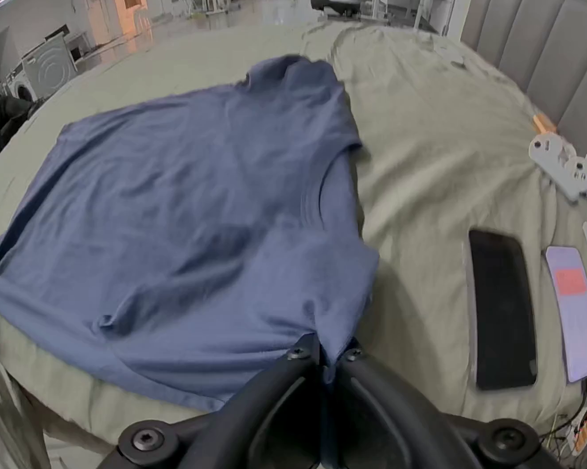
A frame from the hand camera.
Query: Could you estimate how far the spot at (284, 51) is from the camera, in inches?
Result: 19.8 in
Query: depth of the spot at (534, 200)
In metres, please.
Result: 0.218 m
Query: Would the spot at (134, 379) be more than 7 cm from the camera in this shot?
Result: yes
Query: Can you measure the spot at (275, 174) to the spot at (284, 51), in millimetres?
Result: 435 mm
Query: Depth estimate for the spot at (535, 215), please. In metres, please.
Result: 0.207 m
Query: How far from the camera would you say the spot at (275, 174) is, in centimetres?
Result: 27.7 cm
